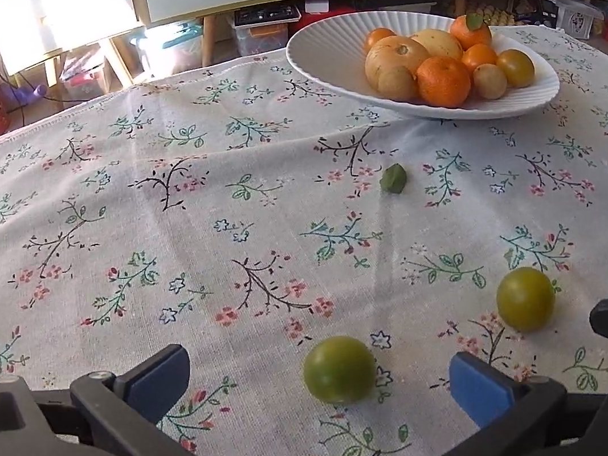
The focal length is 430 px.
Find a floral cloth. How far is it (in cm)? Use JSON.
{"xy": [216, 212], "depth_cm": 24.0}
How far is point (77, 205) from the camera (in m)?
0.24
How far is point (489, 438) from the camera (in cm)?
7.0
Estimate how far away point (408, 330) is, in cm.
18.6
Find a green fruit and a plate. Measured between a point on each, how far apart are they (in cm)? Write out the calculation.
Green fruit: pixel (339, 367), depth: about 15.4 cm
Plate: pixel (326, 51), depth: about 31.8 cm
Gap in the image plane: about 20.7 cm
Depth gap = 31.8 - 15.4 = 16.4 cm
Distance = sqrt(gap in the image plane^2 + depth gap^2) = sqrt(20.7^2 + 16.4^2) = 26.4 cm
